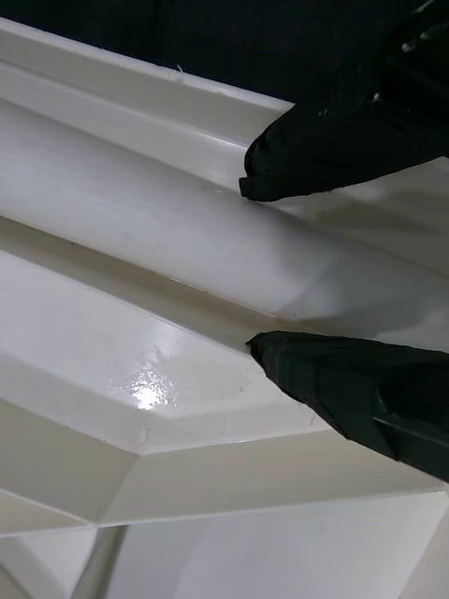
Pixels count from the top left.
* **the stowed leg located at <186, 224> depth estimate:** 10.1 centimetres
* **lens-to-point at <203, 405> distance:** 14.0 centimetres
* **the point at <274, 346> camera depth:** 8.7 centimetres
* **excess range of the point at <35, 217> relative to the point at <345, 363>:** 4.3 centimetres
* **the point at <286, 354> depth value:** 7.9 centimetres
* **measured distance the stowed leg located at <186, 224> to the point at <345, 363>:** 5.6 centimetres
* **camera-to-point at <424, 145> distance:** 7.0 centimetres
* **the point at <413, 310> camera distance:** 9.7 centimetres
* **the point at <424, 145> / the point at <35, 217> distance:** 10.0 centimetres
